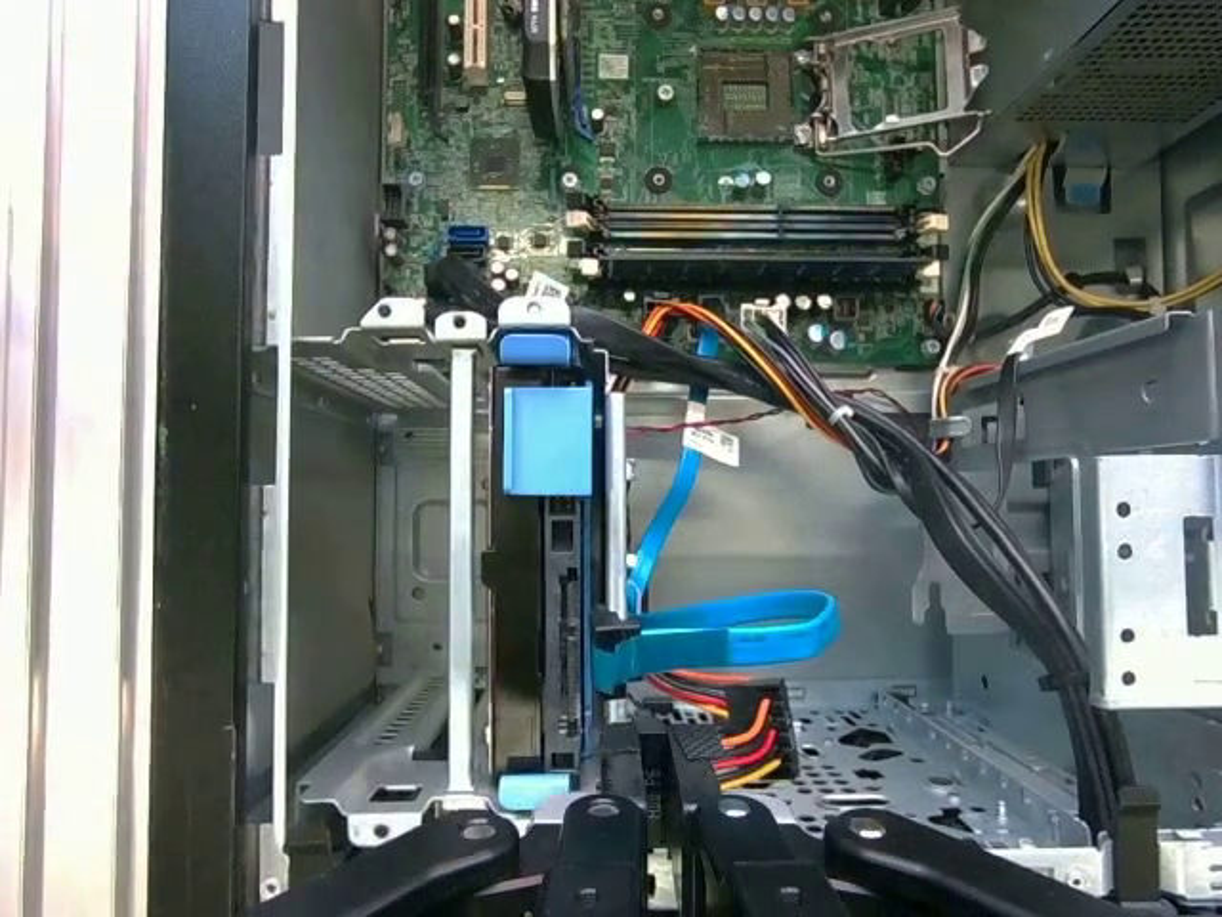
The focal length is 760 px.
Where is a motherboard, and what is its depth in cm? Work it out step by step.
Pixel: (617, 153)
Opposite edges: (382, 184), (940, 184)
Apparent size = 940 − 382 = 558 px
Actual size ≈ 24.1 cm
Depth = focal length × actual size / apparent size = 760 × 24.1 / 558 = 32.8 cm
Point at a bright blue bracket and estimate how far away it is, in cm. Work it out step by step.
Pixel: (770, 629)
Opposite edges: (594, 658), (837, 617)
Apparent size = √((837 − 594)² + (658 − 617)²) = 246 px
Actual size ≈ 6.2 cm
Depth = focal length × actual size / apparent size = 760 × 6.2 / 246 = 19.2 cm
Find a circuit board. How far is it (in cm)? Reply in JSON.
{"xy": [690, 94], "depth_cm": 33.2}
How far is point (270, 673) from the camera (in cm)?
16.9
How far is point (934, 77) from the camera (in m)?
0.329
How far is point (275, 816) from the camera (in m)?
0.168
